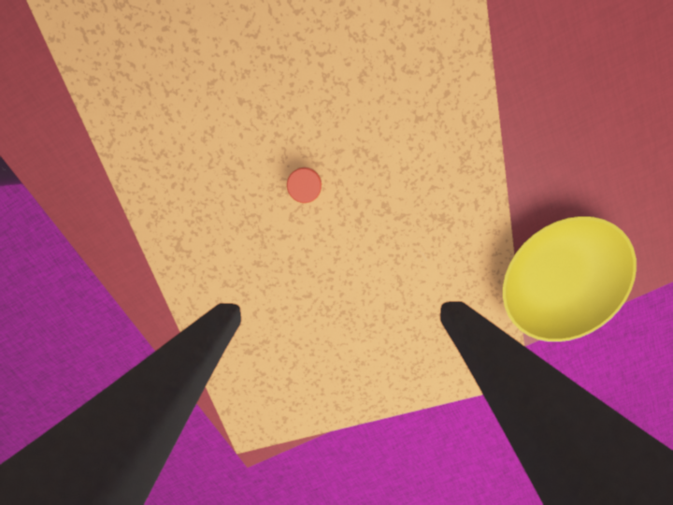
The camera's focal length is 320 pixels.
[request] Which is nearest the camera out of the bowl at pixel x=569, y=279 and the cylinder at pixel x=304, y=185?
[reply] The cylinder is closer to the camera.
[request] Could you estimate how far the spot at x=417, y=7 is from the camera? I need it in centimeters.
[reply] 29.5 cm, roughly.
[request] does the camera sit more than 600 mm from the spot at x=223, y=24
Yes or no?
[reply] No.
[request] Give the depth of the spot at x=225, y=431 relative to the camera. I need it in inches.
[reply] 16.7 in, roughly.
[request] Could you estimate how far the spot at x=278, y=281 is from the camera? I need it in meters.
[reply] Its depth is about 0.367 m.
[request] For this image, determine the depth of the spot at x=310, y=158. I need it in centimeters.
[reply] 33.0 cm from the camera.
